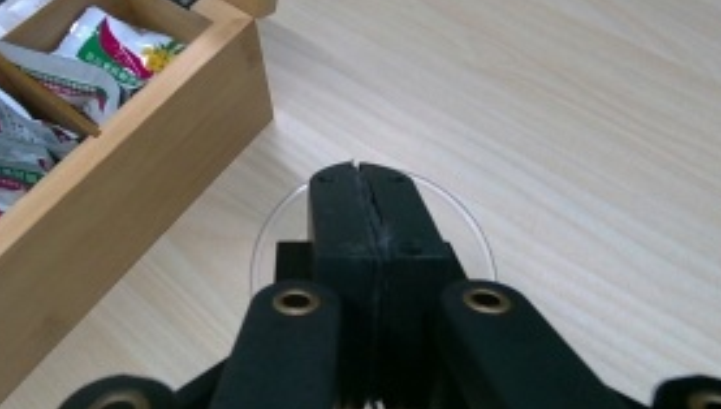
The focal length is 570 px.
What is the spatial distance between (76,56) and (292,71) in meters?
0.115

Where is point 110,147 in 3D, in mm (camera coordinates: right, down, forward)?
(-93, -21, 201)

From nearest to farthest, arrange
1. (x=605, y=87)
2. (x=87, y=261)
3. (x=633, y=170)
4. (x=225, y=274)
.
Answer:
(x=87, y=261), (x=225, y=274), (x=633, y=170), (x=605, y=87)

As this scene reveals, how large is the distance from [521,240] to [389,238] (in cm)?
19.5

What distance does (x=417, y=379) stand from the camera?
87 millimetres

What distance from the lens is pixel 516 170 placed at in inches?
11.31

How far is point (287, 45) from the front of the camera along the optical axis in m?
0.321

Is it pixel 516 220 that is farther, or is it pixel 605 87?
pixel 605 87

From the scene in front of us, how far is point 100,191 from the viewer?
0.208 meters

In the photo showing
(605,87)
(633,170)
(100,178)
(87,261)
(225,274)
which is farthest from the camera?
(605,87)

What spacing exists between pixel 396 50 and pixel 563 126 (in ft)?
0.321

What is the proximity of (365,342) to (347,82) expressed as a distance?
24.1cm

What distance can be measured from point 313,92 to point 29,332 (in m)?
0.179

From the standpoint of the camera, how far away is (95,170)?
19.9cm

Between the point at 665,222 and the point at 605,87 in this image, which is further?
the point at 605,87

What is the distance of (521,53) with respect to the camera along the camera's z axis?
0.321m

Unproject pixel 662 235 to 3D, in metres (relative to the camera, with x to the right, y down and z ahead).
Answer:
(0.137, 0.014, 0.274)

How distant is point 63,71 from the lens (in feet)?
0.715

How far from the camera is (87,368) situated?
23.8 centimetres

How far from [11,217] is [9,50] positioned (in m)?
0.078

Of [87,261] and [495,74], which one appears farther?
[495,74]

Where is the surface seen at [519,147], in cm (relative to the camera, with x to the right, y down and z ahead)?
(7.9, -2.9, 29.4)

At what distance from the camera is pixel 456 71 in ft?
1.032
